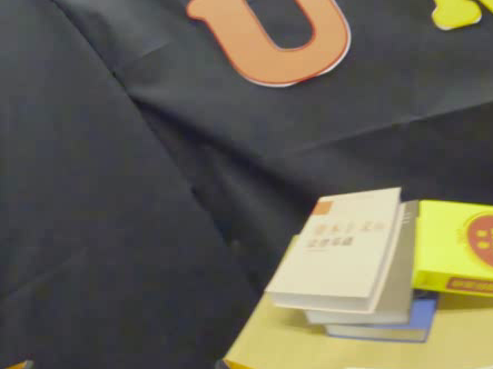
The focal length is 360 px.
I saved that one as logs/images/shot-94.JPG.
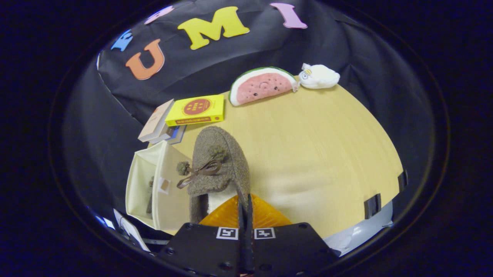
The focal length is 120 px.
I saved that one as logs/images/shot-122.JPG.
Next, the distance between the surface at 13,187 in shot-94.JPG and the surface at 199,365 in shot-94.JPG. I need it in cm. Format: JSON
{"estimate_cm": 79.8}
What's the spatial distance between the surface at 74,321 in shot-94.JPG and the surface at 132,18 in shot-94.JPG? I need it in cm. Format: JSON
{"estimate_cm": 92.0}
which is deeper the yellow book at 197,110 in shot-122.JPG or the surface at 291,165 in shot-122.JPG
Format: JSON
{"estimate": "yellow book at 197,110 in shot-122.JPG"}
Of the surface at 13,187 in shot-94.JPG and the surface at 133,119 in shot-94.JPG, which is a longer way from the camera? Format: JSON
{"estimate": "surface at 133,119 in shot-94.JPG"}
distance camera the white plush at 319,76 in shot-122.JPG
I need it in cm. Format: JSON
{"estimate_cm": 38.3}
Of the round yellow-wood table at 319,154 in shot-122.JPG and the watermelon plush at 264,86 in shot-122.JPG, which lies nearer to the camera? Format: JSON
{"estimate": "round yellow-wood table"}
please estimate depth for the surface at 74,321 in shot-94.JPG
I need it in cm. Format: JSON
{"estimate_cm": 73.8}
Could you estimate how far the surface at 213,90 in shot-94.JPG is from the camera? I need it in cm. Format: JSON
{"estimate_cm": 87.0}
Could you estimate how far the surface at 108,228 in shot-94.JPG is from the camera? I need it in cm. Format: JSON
{"estimate_cm": 83.8}
